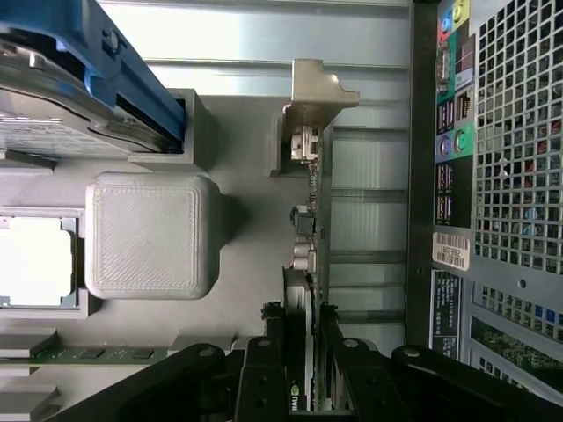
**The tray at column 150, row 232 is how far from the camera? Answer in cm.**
7.4

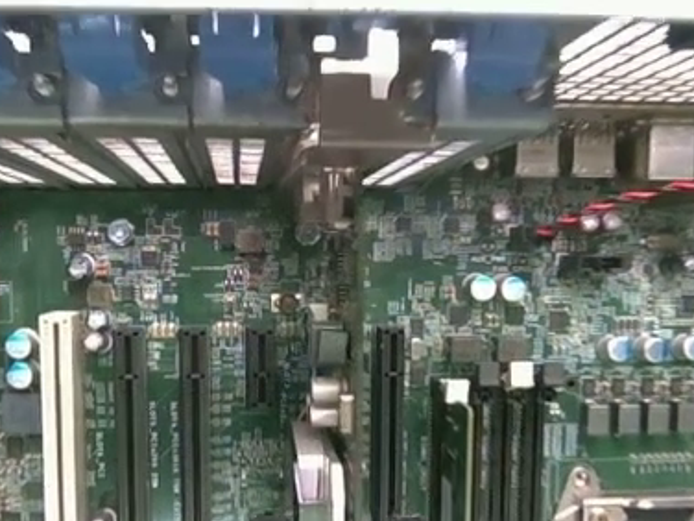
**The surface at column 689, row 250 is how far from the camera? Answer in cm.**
24.9

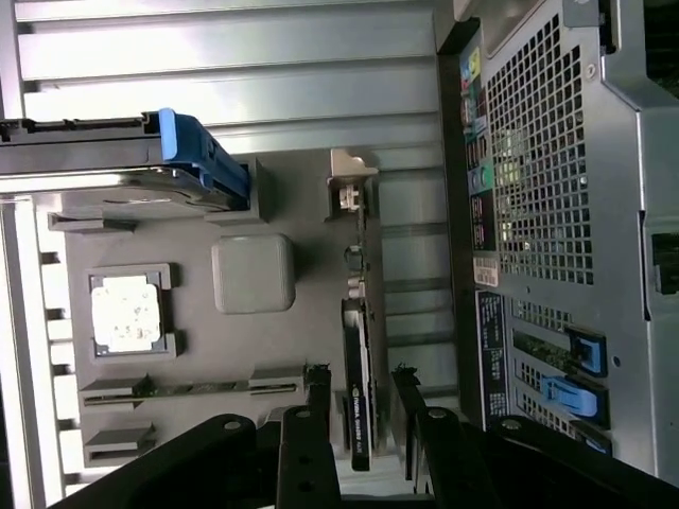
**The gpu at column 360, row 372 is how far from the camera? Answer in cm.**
21.9

